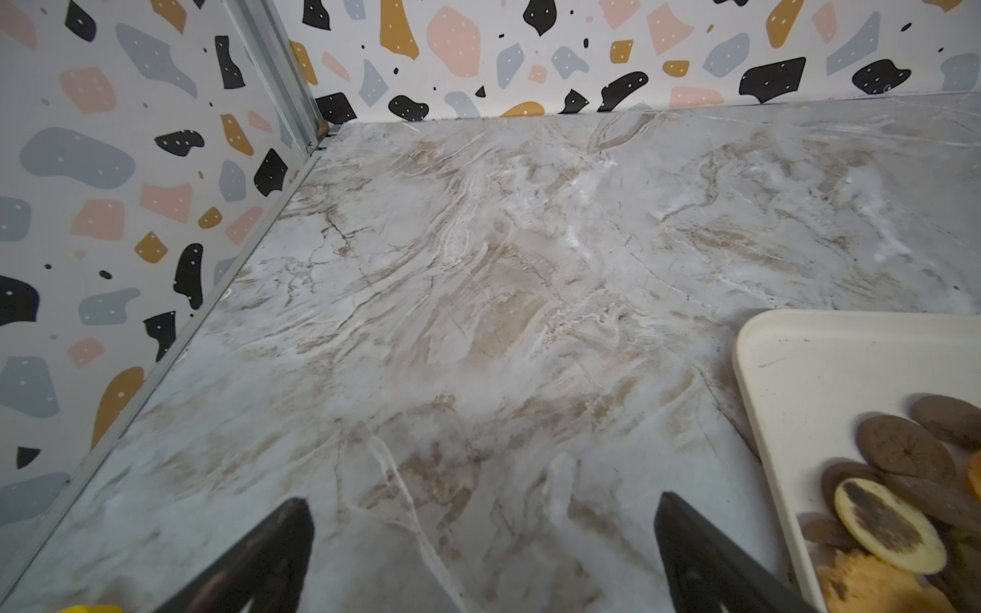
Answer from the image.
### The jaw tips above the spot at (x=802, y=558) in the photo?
yes

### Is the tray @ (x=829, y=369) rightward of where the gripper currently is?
yes

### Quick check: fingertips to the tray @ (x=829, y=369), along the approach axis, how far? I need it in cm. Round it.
8

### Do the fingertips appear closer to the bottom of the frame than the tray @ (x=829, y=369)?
yes

